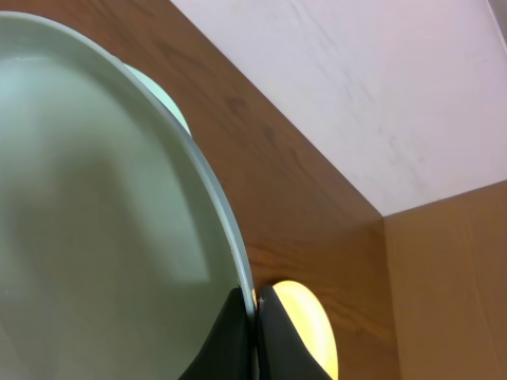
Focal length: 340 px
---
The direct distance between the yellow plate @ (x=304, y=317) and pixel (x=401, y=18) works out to 47.3cm.
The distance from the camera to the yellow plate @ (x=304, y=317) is 50.6cm.
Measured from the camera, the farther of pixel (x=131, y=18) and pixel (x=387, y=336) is pixel (x=387, y=336).
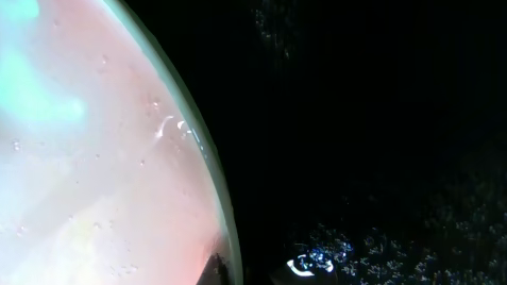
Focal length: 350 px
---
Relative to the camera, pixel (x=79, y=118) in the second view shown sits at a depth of 8.9cm.
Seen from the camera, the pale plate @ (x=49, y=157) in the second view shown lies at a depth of 9.5cm.
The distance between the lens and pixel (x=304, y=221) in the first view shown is 61.5cm.
